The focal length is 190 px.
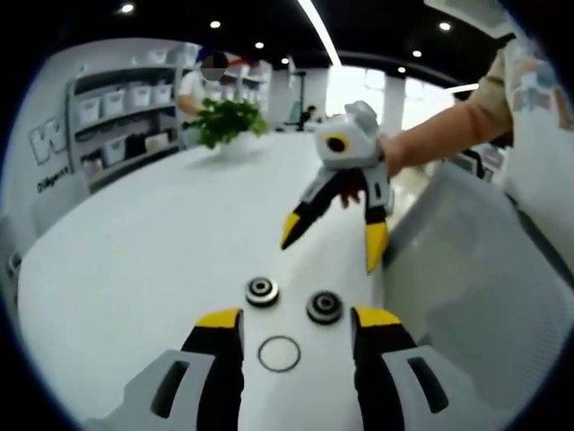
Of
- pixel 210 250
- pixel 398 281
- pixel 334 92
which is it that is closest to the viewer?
pixel 398 281

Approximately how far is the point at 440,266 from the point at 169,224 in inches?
20.10

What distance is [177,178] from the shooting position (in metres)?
0.615

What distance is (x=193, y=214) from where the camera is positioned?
40.0cm

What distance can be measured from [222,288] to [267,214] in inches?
8.05

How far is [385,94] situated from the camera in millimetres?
3733

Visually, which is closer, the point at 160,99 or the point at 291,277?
the point at 291,277

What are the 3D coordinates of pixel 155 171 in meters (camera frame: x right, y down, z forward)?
(-0.656, -0.233, 0.715)

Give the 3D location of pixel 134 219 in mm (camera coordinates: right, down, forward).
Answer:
(-413, -4, 372)

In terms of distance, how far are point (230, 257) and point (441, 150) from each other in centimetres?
39.1

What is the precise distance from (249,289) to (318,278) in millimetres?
99

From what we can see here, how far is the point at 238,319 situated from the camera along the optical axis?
0.300ft

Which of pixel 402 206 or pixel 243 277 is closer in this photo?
pixel 243 277

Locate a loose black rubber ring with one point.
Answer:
(279,353)

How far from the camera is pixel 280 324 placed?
0.199 meters

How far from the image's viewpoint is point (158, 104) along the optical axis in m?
1.435

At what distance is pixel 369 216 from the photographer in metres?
0.195

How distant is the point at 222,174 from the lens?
625 mm
